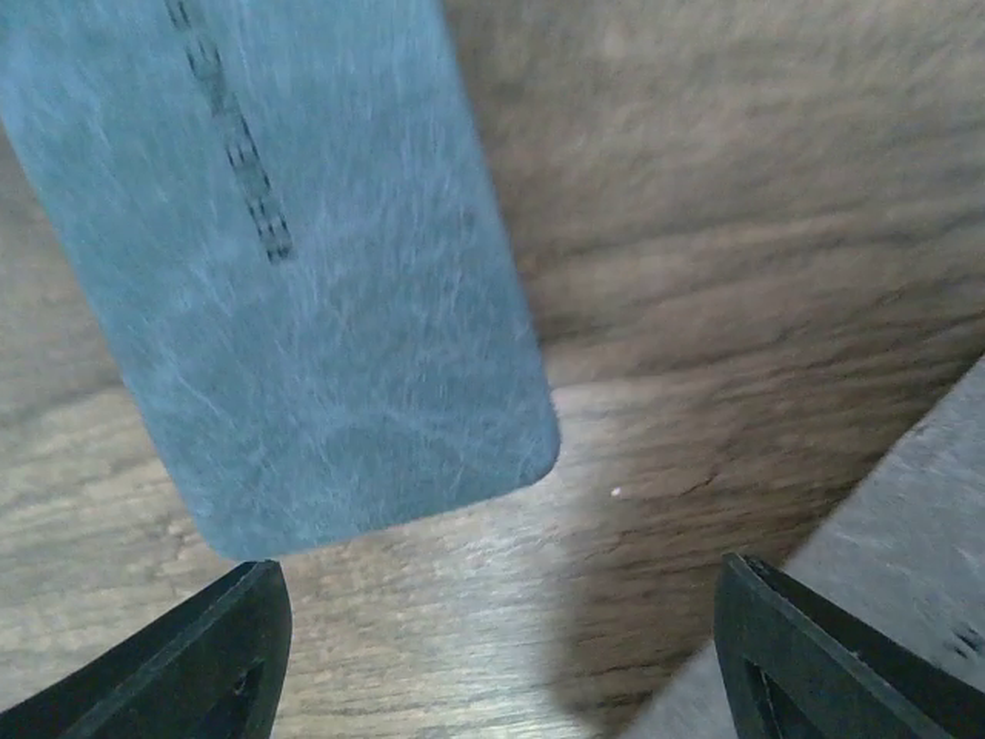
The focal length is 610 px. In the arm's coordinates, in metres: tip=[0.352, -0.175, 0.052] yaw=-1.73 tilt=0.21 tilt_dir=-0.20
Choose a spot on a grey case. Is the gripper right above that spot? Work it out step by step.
Grey case: pixel (257, 176)
Where the gripper would land: (500, 485)
Offset right in the image ~ -0.035 m
Offset up in the image ~ 0.064 m
Image right, in the arm's axes = (cos(yaw), sin(yaw)) = (cos(-1.73), sin(-1.73)) = (-0.159, -0.987)
Image up, in the arm's axes = (-sin(yaw), cos(yaw)) = (0.987, -0.159)
Move = offset right * image right + offset up * image up = -0.035 * (-0.159, -0.987) + 0.064 * (0.987, -0.159) = (0.069, 0.024) m
Goal = tip + move = (0.352, -0.175) + (0.069, 0.024) = (0.421, -0.151) m
Distance to move = sqrt(0.069**2 + 0.024**2) = 0.073 m
Lined up (within 0.02 m)? 0.073 >= 0.02, so no
